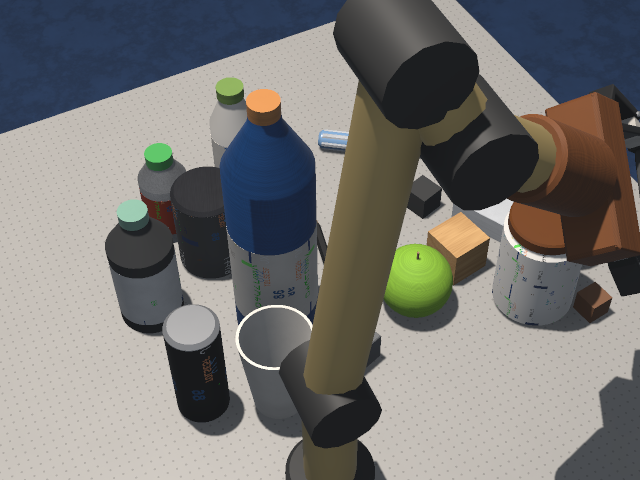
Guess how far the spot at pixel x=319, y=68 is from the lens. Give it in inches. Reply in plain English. Estimated at 55.9 inches.
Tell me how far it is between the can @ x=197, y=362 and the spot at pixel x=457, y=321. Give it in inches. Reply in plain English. Best guess: 12.2 inches.
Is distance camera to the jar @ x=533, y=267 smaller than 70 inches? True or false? true
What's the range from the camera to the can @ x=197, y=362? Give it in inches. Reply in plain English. About 38.8 inches.
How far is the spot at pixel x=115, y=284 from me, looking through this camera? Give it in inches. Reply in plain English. Somewhere near 43.4 inches.
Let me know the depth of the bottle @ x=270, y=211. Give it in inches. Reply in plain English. I'd estimate 37.9 inches.
